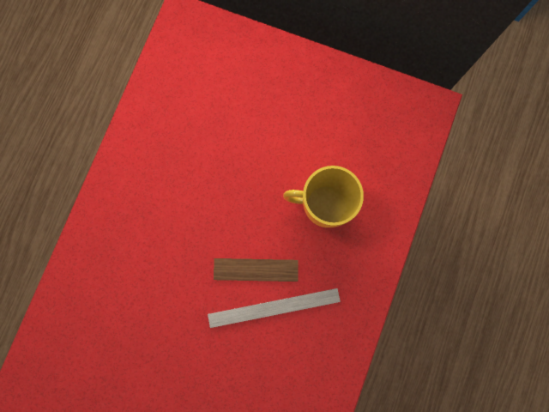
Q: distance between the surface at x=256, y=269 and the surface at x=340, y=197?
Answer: 175 mm
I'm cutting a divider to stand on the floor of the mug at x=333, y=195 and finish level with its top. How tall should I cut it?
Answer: 99 mm
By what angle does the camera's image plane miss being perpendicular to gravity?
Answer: 8°
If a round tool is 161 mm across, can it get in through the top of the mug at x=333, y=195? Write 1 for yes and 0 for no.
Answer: 0
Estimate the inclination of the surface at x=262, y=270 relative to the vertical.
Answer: 90°
